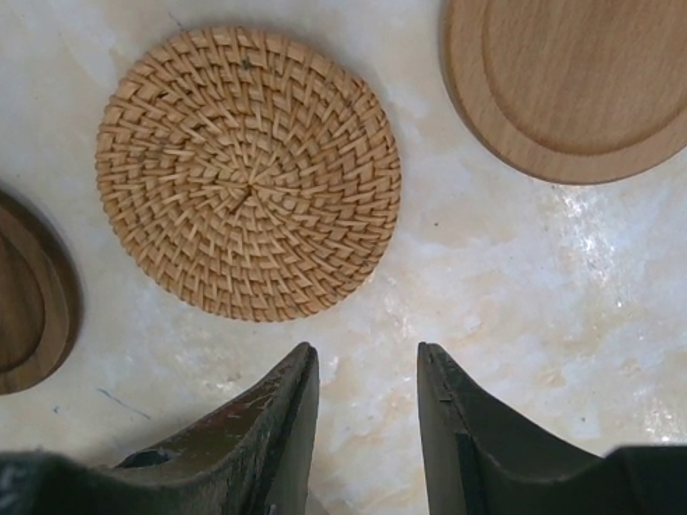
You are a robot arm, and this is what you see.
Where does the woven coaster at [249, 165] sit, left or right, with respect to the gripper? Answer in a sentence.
To reach the woven coaster at [249, 165], the hand has to go left.
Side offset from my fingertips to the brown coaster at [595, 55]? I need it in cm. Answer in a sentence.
The left/right displacement of the brown coaster at [595, 55] relative to the tool tip is 6.7 centimetres to the right.
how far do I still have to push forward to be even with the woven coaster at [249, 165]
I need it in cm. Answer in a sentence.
The gripper's remaining advance to be level with the woven coaster at [249, 165] is 6.3 centimetres.
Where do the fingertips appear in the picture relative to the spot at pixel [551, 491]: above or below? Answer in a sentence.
In the picture, the fingertips are above the spot at pixel [551, 491].
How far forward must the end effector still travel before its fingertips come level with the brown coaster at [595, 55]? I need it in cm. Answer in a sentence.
Looking down the gripper's axis, the fingertips are behind the brown coaster at [595, 55] by 7.4 centimetres.
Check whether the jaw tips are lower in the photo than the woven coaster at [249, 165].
Yes.
